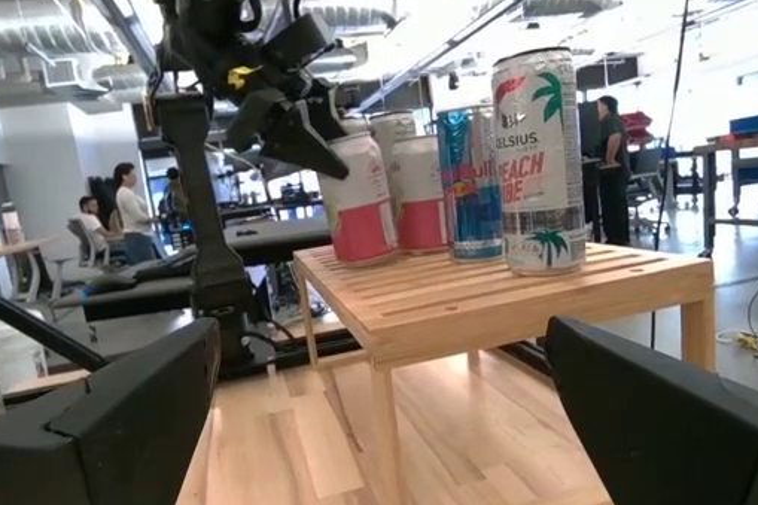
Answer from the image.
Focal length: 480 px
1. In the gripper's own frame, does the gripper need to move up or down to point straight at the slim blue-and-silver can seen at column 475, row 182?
Down.
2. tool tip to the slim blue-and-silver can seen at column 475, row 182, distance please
About 0.331m.
